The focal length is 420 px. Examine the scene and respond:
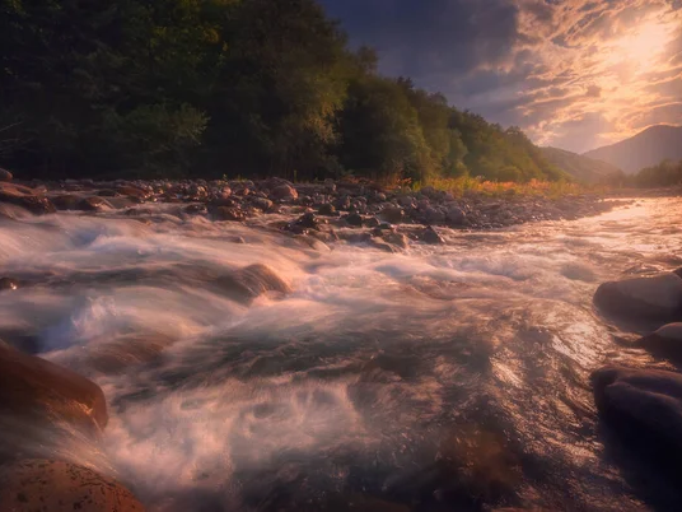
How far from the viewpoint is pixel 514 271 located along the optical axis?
19.0 feet

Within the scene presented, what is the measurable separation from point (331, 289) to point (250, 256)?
140 centimetres

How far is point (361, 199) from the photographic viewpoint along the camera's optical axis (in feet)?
39.0

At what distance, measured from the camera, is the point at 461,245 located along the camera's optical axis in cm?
768

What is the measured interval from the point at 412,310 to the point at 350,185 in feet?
35.0

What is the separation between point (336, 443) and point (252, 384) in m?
0.81

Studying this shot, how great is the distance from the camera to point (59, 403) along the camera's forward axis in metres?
1.86

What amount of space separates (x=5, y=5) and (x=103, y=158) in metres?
5.19

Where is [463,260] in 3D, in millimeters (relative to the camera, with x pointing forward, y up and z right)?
(6393, -68, 1892)

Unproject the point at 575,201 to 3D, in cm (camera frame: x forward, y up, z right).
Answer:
(1634, 213, 926)

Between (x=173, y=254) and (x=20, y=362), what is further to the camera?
(x=173, y=254)

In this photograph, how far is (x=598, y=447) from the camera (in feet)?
6.81

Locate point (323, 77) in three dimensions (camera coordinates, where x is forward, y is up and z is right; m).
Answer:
(16.87, 7.24, -0.69)

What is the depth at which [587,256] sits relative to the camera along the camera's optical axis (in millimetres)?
6565

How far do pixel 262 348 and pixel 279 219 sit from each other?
17.9 ft

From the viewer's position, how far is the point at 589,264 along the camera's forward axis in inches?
237

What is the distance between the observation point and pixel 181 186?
38.6 feet

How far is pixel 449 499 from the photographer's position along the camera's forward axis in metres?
1.75

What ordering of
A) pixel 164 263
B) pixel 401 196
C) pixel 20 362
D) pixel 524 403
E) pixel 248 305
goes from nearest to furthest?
1. pixel 20 362
2. pixel 524 403
3. pixel 248 305
4. pixel 164 263
5. pixel 401 196

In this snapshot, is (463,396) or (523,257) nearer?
(463,396)

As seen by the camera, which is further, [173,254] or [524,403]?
[173,254]

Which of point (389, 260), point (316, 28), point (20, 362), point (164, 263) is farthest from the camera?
point (316, 28)

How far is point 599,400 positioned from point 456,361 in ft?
3.03
